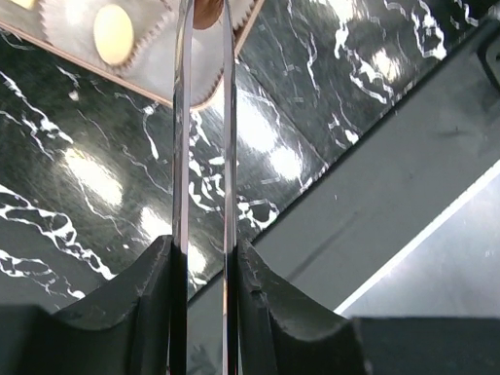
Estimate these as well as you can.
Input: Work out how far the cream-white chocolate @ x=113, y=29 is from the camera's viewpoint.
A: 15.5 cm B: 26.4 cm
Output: B
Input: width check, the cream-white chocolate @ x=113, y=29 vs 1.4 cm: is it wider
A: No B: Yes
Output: B
